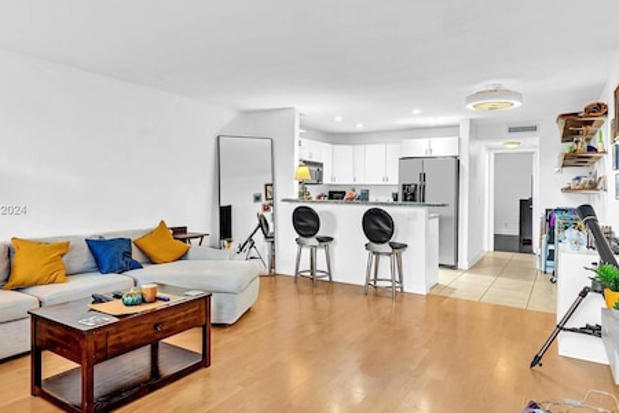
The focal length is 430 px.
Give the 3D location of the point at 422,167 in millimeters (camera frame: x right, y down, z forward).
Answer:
(1928, -668, 7533)

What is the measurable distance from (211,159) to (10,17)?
335cm

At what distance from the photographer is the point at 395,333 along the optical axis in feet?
13.0

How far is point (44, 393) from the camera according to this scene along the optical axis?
259cm

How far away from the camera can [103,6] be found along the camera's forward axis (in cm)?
291

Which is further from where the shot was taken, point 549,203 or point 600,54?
point 549,203

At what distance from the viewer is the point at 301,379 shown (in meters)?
2.95

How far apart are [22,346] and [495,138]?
7478 mm

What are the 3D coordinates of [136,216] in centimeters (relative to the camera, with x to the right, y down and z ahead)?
(-210, 13, 519)

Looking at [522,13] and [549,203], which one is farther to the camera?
[549,203]

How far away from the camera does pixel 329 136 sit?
366 inches

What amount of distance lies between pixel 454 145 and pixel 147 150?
197 inches

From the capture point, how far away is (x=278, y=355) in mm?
3346

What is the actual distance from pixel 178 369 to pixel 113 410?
1.82ft

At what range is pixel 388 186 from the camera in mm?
8773

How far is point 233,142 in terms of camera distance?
6.44m

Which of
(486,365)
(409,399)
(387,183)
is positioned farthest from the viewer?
(387,183)

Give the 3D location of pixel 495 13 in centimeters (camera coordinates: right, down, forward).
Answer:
(128, -133, 307)

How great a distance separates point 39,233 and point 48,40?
1.83 meters

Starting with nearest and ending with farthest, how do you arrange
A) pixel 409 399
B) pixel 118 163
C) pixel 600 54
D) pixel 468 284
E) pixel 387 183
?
pixel 409 399 → pixel 600 54 → pixel 118 163 → pixel 468 284 → pixel 387 183

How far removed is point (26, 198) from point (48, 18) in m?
1.80

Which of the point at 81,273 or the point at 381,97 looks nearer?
the point at 81,273

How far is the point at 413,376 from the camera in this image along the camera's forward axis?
120 inches
